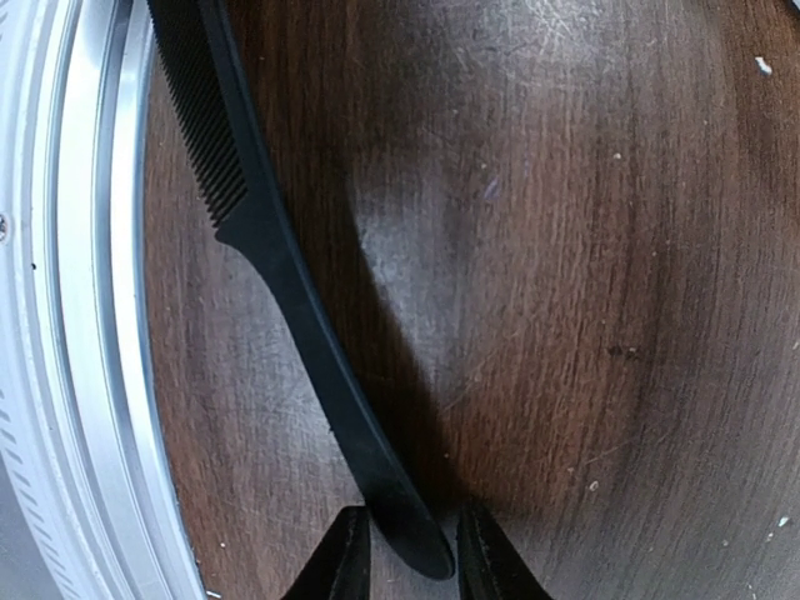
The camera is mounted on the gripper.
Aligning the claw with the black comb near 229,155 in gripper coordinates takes 4.1 cm left and 8.2 cm up.
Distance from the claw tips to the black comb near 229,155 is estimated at 9.5 cm.
